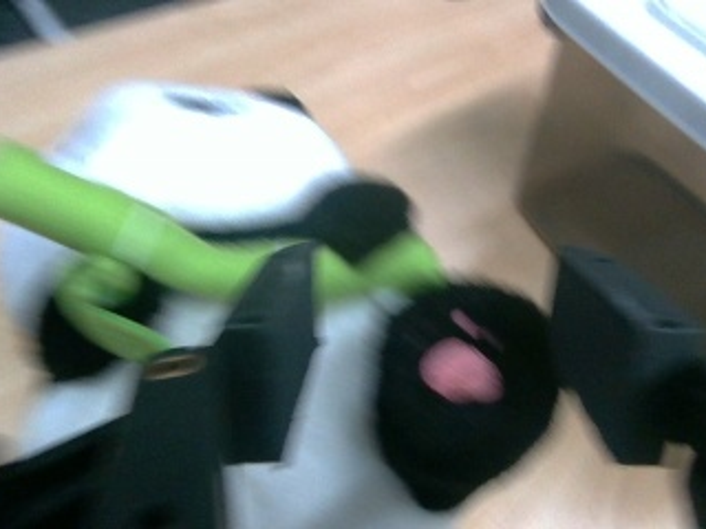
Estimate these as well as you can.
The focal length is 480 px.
Give me the depth of the surface at column 243, row 65. 36 centimeters
Which one is farther, camera-wise: the surface at column 234, row 60 or the surface at column 667, row 181? The surface at column 234, row 60
Measure how far the surface at column 234, row 60 and the surface at column 168, row 360 are from each other. 34 centimeters
How much distance lies between the surface at column 307, row 38 and the surface at column 243, row 65, point to point? 6 centimeters
How far back from the lens is the surface at column 45, row 58? 36 centimeters
Of the surface at column 660, row 210 and the surface at column 168, row 360, which lies nearer to the camera? The surface at column 168, row 360
How far off is the surface at column 307, row 38 from whoever took this picture? 39 centimeters
